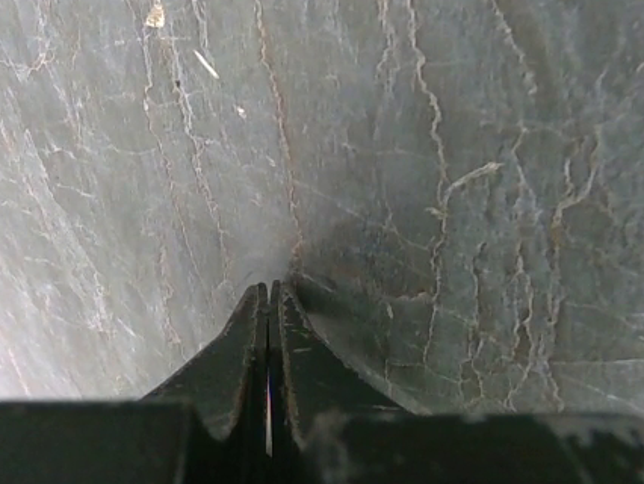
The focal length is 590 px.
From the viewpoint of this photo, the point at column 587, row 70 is three inches away.
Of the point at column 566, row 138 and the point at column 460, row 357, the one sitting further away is the point at column 460, row 357.
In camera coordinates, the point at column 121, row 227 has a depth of eight inches.
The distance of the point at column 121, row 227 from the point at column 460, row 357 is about five inches.
